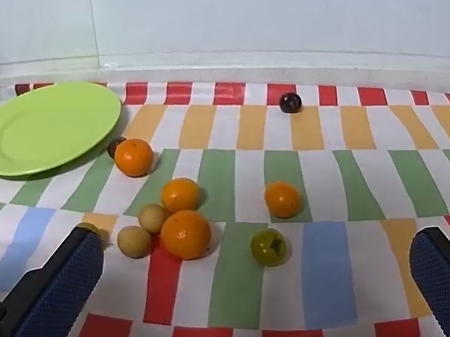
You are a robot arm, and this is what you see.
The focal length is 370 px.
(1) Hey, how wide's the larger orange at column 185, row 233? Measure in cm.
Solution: 4.0 cm
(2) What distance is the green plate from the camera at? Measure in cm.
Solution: 44.3 cm
